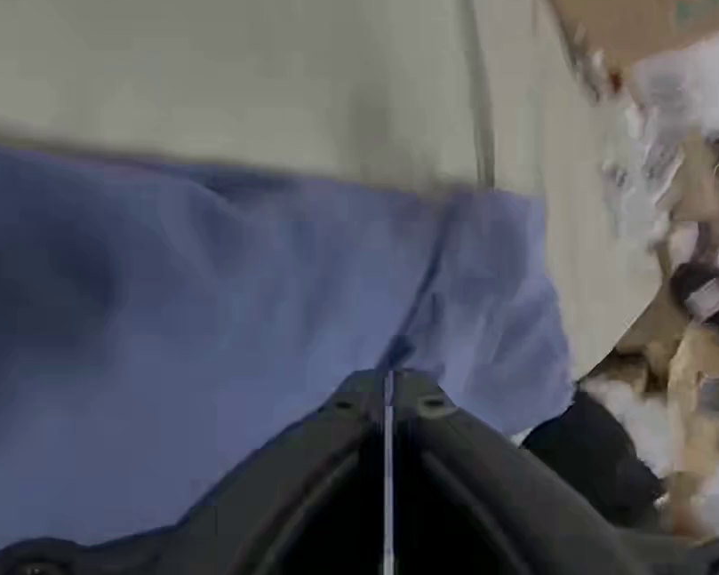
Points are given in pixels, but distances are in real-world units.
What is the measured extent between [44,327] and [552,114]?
679 mm

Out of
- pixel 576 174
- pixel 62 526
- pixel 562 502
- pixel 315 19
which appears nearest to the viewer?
pixel 562 502

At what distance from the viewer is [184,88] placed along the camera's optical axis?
0.19 meters

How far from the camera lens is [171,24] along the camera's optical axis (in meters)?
0.18

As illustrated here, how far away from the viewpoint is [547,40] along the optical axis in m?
0.73

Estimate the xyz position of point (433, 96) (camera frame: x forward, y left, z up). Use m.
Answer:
(0.359, -0.056, 0.143)

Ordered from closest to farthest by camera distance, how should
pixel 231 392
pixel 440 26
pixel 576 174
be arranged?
1. pixel 231 392
2. pixel 440 26
3. pixel 576 174

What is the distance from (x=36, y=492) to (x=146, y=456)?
4.1cm

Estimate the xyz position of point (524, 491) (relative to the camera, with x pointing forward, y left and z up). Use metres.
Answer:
(0.071, -0.024, -0.032)

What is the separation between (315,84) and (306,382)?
0.15m

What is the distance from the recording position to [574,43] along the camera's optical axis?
911 millimetres

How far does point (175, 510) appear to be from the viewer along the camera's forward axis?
17.0cm

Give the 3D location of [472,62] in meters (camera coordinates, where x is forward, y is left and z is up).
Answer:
(0.432, -0.107, 0.209)

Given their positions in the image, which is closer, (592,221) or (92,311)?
(92,311)

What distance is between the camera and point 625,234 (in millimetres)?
840

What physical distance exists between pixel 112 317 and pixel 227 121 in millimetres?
102

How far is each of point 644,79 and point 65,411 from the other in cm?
162.9

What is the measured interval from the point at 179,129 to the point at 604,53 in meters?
1.09

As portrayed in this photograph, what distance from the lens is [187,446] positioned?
17.5cm

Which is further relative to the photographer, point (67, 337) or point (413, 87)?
point (413, 87)

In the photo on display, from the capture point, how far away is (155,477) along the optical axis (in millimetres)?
164

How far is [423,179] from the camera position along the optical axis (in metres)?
0.33
